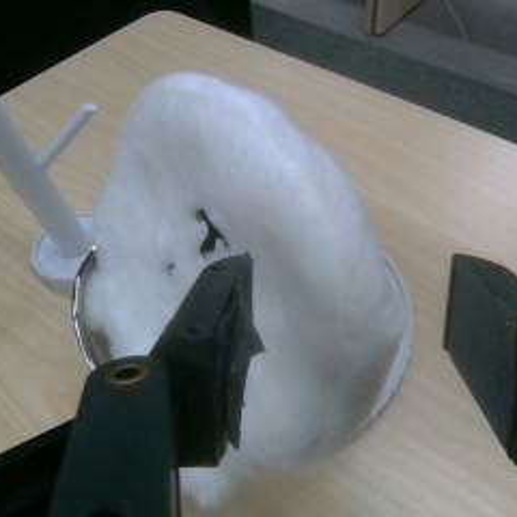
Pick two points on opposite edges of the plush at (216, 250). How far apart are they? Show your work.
Real size: about 14.1 cm
Endpoints: (131, 108), (334, 449)
Apparent size = sqrt((334 - 131)^2 + (449 - 108)^2) = 397 px
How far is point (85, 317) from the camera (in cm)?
20.4
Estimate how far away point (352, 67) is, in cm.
161.8
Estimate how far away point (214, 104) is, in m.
0.15
